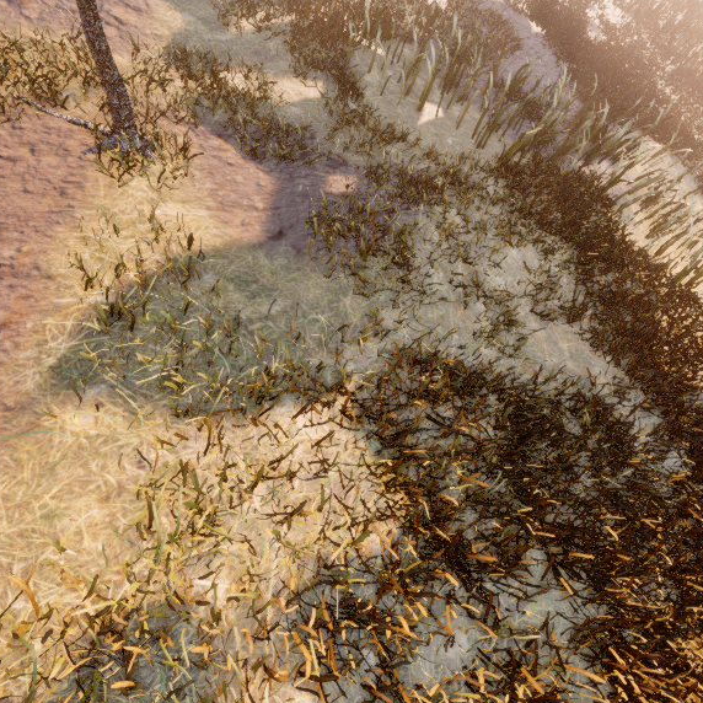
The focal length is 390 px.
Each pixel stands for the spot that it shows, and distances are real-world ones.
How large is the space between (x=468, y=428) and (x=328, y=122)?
6.49 m

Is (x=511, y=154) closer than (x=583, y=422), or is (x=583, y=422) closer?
(x=583, y=422)

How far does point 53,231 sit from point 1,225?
0.50 metres

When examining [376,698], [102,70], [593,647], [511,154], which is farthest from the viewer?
[511,154]

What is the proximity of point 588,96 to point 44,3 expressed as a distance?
14.4m

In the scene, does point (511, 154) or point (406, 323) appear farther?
point (511, 154)

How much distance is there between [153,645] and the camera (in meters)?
2.61

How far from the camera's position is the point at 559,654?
147 inches

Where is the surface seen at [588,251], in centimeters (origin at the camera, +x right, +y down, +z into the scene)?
(505, -214, 828)

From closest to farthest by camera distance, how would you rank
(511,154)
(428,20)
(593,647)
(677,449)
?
(593,647) < (677,449) < (511,154) < (428,20)

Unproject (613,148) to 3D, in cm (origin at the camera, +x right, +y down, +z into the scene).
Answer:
(755, -585, 1115)

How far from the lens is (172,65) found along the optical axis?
7397 millimetres

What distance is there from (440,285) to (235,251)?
305 cm

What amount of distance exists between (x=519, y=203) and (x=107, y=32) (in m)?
8.29

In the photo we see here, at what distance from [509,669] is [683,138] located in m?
18.0

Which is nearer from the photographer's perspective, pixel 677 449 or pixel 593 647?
pixel 593 647

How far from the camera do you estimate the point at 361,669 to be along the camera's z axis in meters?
2.99

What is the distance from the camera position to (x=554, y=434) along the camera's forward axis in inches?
208

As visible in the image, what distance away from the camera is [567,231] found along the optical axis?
7.96 m

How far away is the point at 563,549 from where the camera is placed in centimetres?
459

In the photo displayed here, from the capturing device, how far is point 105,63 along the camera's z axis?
5150mm

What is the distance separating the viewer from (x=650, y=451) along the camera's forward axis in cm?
574

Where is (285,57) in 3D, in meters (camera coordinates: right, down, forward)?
(-1.41, -6.33, 8.50)
